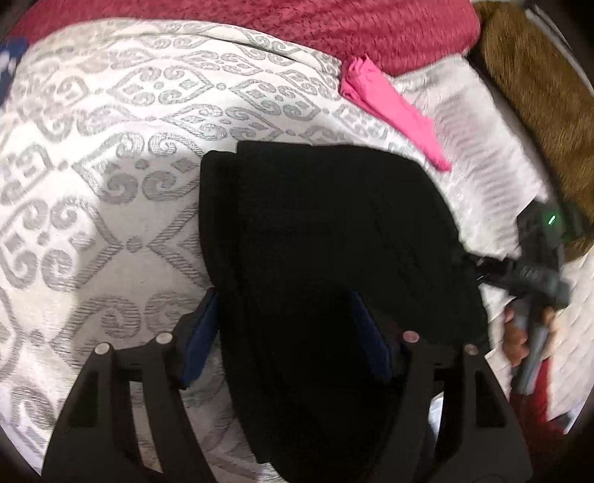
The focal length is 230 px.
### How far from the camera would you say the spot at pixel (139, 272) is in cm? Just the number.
10.5

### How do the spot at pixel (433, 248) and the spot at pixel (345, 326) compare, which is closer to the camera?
spot at pixel (345, 326)

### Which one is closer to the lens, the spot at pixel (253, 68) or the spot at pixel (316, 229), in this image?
spot at pixel (316, 229)

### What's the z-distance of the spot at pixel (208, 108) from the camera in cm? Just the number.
18.0

